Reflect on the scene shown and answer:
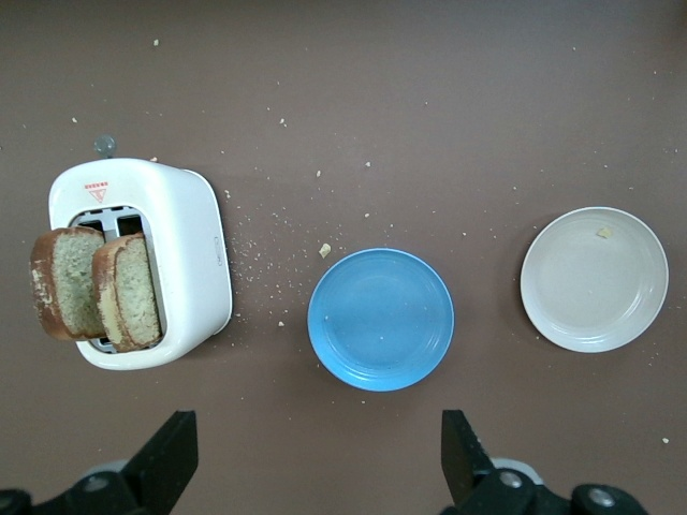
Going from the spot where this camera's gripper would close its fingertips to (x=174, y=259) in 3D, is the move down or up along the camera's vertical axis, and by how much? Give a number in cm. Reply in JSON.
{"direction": "up", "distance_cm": 6.5}

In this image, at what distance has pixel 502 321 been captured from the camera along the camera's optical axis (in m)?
0.58

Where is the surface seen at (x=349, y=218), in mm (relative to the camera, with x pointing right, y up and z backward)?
(3, 60, -574)

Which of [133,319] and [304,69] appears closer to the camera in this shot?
[133,319]

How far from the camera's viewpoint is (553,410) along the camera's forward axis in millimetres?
594

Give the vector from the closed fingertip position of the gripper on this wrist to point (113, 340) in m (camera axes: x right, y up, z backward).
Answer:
(-0.196, -0.007, -0.200)

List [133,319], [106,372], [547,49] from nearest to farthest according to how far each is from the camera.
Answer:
[133,319] < [547,49] < [106,372]

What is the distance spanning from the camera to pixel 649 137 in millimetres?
555

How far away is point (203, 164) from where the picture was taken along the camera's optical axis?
571 millimetres

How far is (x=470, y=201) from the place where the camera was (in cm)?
56.9

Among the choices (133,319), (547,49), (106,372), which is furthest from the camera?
(106,372)

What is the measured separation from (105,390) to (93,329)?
27.5 centimetres

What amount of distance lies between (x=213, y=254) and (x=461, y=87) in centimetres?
39.3

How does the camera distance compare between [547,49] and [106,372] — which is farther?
[106,372]

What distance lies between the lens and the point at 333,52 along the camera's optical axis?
0.55 meters

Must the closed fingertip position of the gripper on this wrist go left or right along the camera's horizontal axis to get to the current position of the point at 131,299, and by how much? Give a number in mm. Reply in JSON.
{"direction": "left", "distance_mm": 192}

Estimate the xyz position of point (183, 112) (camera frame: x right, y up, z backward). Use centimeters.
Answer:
(-22.3, 20.5, -56.4)

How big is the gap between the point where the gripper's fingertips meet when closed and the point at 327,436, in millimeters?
480

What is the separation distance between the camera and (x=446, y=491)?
60.8cm

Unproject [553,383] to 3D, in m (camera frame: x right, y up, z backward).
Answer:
(0.295, -0.173, -0.590)

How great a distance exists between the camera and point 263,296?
58.7 cm

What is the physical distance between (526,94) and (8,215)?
0.74 m

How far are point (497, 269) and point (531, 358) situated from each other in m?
0.14

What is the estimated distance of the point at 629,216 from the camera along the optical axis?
1.789 feet

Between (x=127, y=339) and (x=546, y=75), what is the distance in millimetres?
590

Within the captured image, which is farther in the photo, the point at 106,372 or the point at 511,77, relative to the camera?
the point at 106,372

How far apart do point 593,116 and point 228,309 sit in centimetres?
55.5
